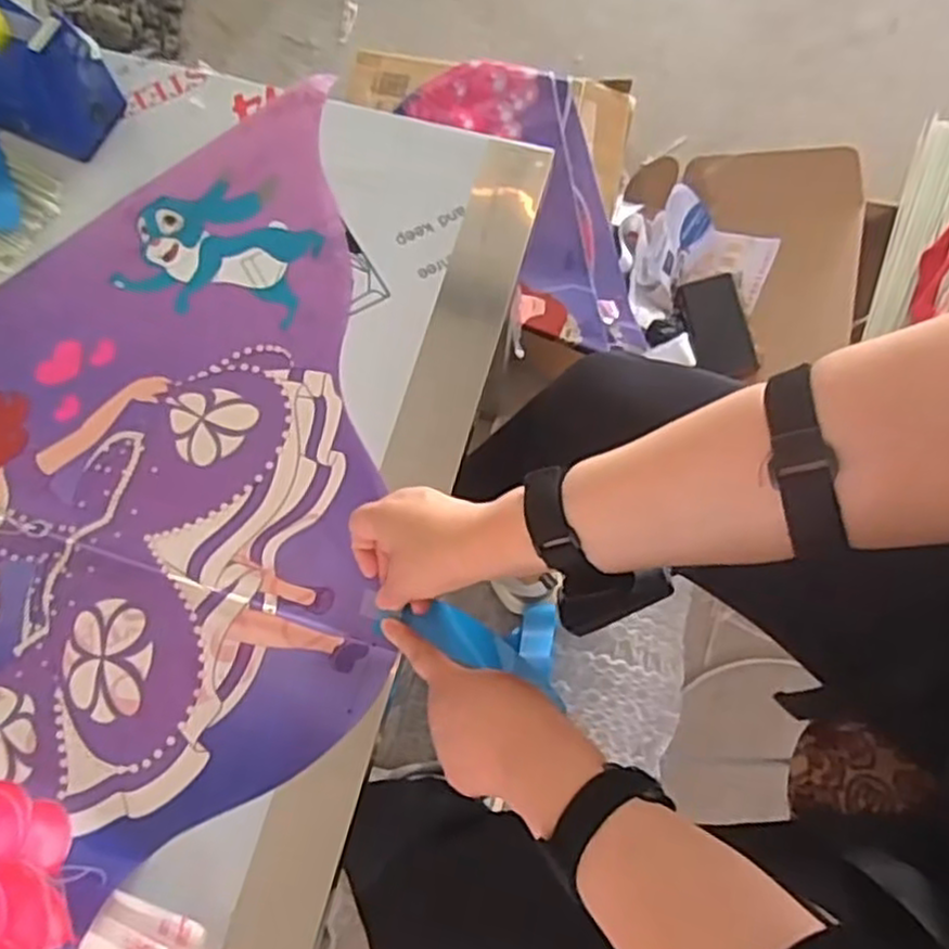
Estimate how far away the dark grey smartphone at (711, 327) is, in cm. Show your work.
Edge pixels: (704, 277), (738, 382)
Actual span across the view ≈ 15.3 cm
Span in the image = √((738 - 704)² + (382 - 277)²) = 110 px
Focal length ≈ 780 px
Depth = focal length × actual span / span in the image = 780 × 15.3 / 110 = 108.5 cm
